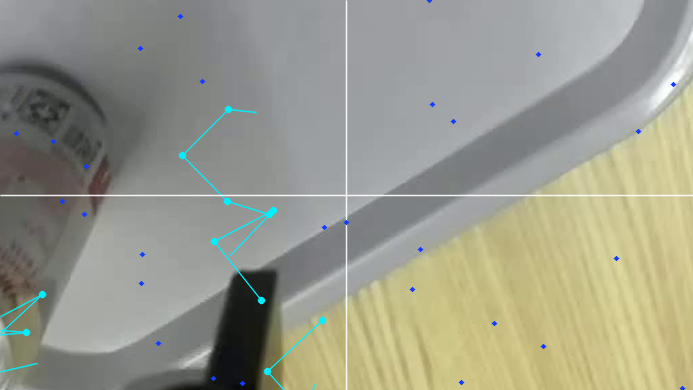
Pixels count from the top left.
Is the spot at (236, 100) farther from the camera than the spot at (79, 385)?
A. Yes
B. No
B. No
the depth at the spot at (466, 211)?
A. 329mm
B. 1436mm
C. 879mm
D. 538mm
A. 329mm
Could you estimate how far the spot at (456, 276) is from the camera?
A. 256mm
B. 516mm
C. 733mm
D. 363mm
D. 363mm
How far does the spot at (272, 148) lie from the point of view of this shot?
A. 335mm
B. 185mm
A. 335mm
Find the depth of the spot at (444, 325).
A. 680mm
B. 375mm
B. 375mm
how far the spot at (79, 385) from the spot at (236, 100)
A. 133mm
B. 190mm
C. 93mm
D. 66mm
A. 133mm
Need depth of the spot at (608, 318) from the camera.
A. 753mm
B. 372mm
B. 372mm
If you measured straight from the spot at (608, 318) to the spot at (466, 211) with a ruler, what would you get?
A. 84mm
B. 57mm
A. 84mm
